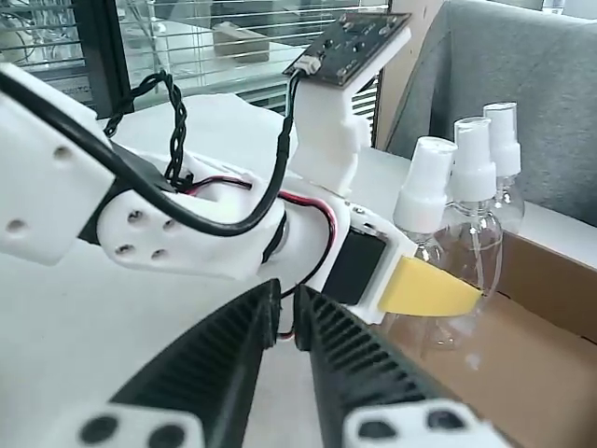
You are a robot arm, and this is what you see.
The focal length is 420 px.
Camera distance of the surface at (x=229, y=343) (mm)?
~103 mm
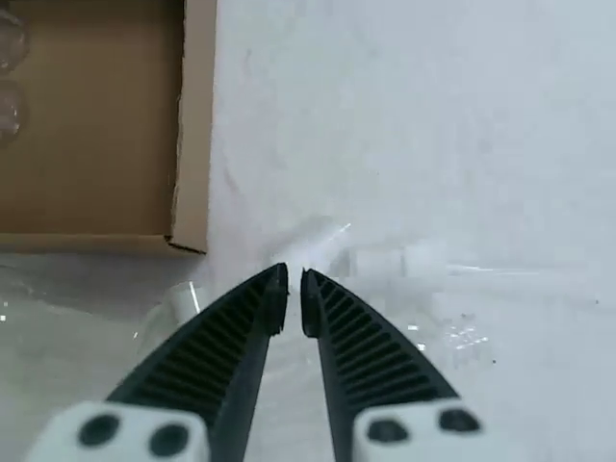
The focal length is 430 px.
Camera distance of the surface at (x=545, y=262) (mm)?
~236 mm
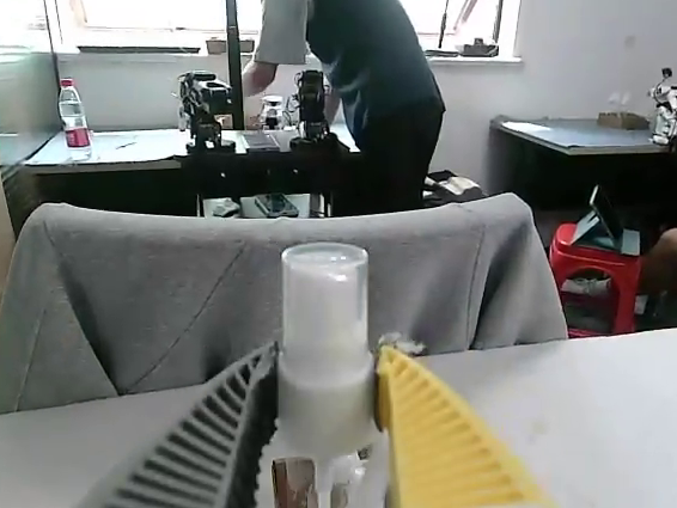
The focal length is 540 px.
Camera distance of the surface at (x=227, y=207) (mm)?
~1351 mm
